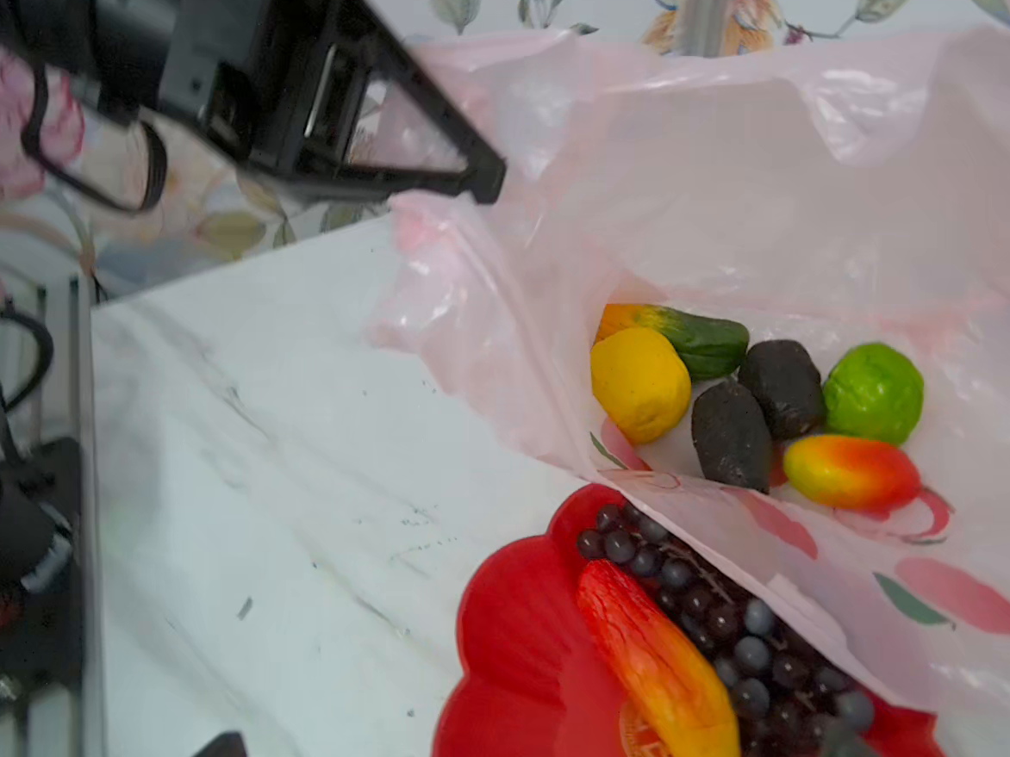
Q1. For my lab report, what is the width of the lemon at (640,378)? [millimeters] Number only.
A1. 61

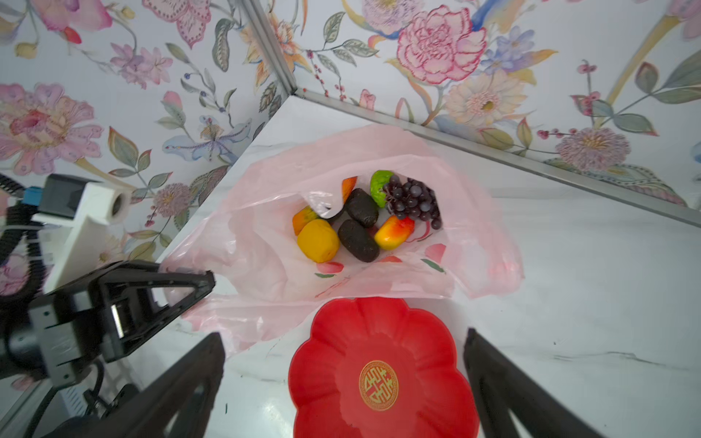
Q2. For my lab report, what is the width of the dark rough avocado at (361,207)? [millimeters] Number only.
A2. 69

